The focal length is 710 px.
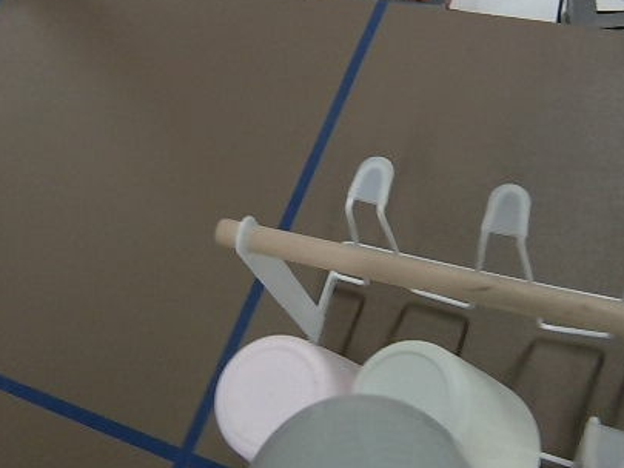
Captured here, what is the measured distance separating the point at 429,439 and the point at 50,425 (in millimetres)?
417

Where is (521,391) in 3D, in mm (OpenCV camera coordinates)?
(132, 99, 451)

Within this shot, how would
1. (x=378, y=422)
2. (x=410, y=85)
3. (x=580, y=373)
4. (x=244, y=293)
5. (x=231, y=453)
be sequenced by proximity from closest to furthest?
1. (x=378, y=422)
2. (x=580, y=373)
3. (x=231, y=453)
4. (x=244, y=293)
5. (x=410, y=85)

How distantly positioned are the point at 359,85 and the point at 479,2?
0.710 feet

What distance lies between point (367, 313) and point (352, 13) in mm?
272

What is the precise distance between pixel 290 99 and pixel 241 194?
9.3 centimetres

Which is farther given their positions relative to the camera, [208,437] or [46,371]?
[46,371]

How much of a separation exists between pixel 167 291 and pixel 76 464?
134mm

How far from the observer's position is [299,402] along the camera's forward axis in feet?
1.039

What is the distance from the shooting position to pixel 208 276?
1.760 feet

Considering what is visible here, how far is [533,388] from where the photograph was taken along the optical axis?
0.450 metres

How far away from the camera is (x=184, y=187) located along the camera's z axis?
1.889 ft

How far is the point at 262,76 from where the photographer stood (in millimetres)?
604

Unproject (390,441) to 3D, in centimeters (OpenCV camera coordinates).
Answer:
(1.8, 4.7, 16.5)

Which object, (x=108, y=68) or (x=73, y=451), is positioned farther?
(x=108, y=68)

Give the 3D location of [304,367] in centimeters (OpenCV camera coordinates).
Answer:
(-0.3, 6.0, 32.3)

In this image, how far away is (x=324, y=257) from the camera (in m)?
0.330

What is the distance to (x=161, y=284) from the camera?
543 millimetres

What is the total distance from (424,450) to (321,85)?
0.456 metres

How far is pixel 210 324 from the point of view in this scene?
520mm

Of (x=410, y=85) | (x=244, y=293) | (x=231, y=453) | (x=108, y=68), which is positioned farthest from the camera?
(x=108, y=68)

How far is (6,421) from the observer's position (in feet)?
1.722

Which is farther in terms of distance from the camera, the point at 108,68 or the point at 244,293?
the point at 108,68
